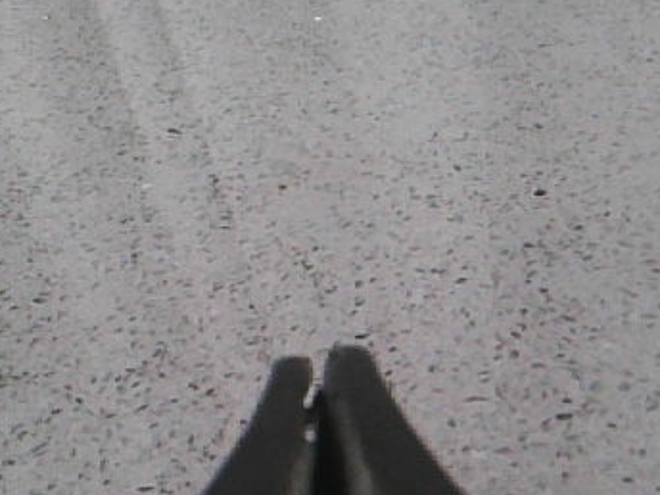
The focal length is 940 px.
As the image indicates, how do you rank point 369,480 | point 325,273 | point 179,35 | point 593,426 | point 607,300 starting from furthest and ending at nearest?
1. point 179,35
2. point 325,273
3. point 607,300
4. point 593,426
5. point 369,480

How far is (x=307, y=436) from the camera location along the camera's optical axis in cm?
9.3

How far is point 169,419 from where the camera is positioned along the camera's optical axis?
0.211 meters

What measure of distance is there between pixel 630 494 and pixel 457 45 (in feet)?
0.674

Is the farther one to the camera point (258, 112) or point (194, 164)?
point (258, 112)

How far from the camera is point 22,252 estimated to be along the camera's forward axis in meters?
0.270

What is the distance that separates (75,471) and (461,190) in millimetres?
129

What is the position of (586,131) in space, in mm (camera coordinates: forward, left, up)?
(287, -78, 35)

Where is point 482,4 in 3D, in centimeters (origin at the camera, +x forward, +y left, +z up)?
(37.6, -6.2, 9.8)

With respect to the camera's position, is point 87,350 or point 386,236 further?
point 386,236

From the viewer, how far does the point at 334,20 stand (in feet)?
1.249

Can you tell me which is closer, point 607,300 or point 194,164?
point 607,300

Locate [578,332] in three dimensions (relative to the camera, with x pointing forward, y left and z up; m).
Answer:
(0.218, -0.056, -0.019)

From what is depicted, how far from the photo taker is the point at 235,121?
1.049ft

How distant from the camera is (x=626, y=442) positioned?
0.630 feet

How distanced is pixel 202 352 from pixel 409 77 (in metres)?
0.146

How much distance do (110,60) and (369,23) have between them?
105 millimetres

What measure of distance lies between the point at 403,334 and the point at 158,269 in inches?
2.86

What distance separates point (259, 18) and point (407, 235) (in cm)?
17.3

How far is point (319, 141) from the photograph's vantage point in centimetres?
30.2

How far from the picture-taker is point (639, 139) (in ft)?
0.921

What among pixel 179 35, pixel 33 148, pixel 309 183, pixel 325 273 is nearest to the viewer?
pixel 325 273

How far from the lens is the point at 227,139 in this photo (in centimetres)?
31.0
